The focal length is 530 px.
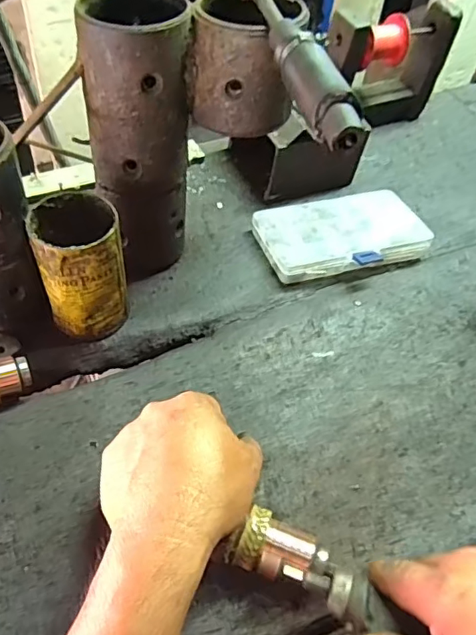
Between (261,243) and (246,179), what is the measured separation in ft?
0.43

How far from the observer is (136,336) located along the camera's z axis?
0.51m

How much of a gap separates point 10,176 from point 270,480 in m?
0.32

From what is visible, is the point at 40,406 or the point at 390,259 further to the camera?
the point at 390,259

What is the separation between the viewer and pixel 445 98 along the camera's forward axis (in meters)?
0.87

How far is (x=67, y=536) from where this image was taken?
14.99 inches

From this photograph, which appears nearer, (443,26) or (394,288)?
(394,288)

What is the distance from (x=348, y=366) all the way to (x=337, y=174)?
11.01 inches

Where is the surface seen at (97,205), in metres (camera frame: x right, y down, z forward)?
(-0.125, -0.096, 0.468)

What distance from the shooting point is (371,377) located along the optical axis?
51.4cm

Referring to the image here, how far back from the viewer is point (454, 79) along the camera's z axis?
1059 millimetres

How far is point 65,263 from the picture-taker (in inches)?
16.79

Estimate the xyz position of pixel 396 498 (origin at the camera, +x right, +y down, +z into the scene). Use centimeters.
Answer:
(12.7, 14.9, 43.2)

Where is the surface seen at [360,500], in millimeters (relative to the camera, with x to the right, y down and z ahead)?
(98, 150, 428)

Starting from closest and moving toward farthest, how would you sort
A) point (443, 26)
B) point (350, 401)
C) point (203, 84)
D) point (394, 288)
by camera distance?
point (203, 84) → point (350, 401) → point (394, 288) → point (443, 26)

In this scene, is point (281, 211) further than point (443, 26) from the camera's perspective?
No

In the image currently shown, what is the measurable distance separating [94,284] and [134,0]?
0.23 meters

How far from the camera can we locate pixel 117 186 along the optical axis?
49.0 cm

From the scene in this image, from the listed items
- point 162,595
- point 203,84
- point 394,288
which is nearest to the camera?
point 162,595

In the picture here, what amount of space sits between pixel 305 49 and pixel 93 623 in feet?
1.21

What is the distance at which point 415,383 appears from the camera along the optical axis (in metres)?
0.51

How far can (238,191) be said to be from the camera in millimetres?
672

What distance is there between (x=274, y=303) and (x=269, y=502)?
0.706 ft
